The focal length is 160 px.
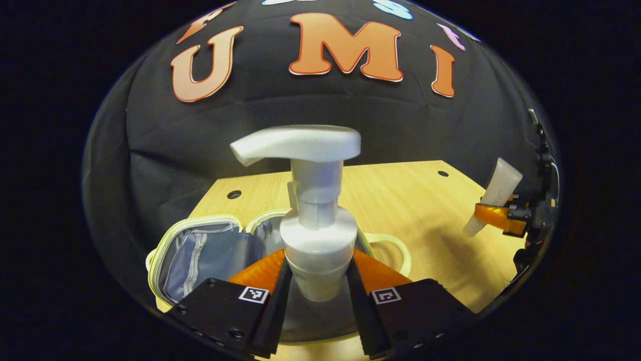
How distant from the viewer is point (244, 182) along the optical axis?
571 millimetres

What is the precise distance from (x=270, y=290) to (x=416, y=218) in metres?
0.41

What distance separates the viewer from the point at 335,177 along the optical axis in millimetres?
77

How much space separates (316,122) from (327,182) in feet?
1.53

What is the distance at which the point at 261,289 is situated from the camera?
0.217 feet

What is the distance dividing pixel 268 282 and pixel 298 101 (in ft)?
1.64

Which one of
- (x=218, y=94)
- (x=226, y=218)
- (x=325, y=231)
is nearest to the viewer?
(x=325, y=231)

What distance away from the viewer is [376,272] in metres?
0.09

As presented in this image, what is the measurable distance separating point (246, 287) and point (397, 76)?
65.0 cm

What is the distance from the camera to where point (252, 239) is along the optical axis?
0.26 metres

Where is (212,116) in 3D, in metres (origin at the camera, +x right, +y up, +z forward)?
(-0.365, 0.254, 0.405)

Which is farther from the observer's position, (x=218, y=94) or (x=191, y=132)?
(x=191, y=132)

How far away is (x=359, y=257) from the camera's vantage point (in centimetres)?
11.7

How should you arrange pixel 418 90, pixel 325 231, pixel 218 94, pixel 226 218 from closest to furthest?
pixel 325 231
pixel 226 218
pixel 218 94
pixel 418 90

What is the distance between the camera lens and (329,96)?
0.43 meters

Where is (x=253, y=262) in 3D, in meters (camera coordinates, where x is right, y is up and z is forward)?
(-0.116, -0.156, 0.228)

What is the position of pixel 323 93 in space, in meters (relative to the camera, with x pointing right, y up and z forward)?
(0.009, 0.311, 0.422)

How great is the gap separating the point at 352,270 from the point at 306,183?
0.08 metres

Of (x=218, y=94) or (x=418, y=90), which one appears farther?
(x=418, y=90)

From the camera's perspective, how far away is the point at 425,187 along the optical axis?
48.5 centimetres

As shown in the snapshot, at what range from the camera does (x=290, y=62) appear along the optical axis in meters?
0.34

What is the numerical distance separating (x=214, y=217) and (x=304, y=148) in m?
0.35
